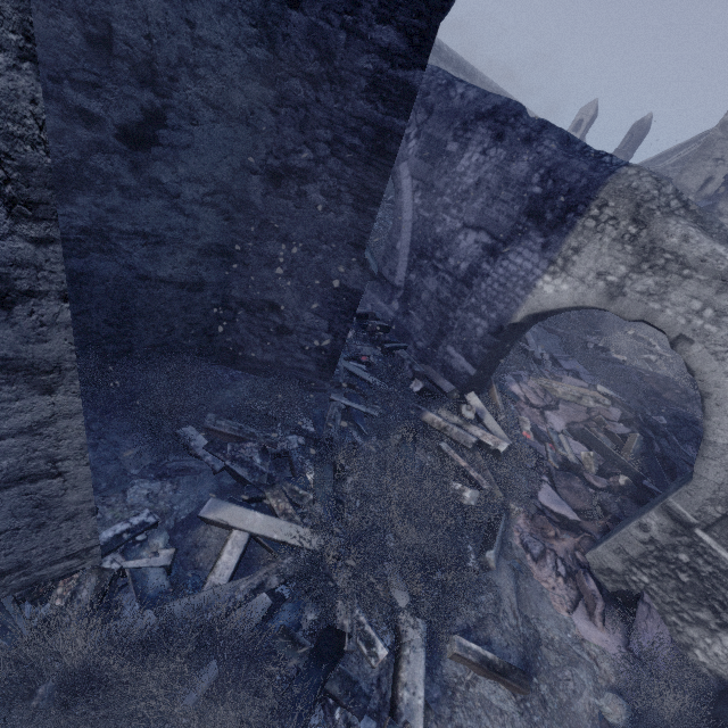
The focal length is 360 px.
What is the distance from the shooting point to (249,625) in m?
2.93

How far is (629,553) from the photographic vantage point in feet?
14.9

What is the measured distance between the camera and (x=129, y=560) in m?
3.08

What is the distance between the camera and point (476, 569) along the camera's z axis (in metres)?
4.08

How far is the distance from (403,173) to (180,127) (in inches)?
183

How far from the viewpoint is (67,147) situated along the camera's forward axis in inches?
122

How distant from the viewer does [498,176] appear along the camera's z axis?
220 inches

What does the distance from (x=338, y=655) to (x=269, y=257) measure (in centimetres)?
421

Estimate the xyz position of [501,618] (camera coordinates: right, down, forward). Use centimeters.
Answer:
(150, 278, 399)

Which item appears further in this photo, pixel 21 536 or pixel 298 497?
pixel 298 497

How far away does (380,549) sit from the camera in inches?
152

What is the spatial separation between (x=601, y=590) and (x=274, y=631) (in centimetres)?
416

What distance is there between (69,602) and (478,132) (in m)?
7.39

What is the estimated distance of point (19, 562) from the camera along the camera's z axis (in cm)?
246

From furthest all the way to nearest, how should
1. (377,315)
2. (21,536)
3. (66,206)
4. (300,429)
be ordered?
(377,315) → (300,429) → (66,206) → (21,536)

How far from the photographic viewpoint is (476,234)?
19.7 ft

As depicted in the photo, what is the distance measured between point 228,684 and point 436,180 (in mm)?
7152

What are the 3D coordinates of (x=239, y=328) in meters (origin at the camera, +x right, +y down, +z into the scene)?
(-1.78, -0.51, 5.21)

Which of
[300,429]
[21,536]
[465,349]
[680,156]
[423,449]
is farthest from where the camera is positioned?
[680,156]

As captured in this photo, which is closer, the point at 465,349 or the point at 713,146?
the point at 465,349

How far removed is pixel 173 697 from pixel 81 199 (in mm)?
4103

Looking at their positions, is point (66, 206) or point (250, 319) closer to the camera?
point (66, 206)

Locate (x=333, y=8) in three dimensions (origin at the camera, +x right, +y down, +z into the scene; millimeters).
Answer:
(-274, -3233, 3311)
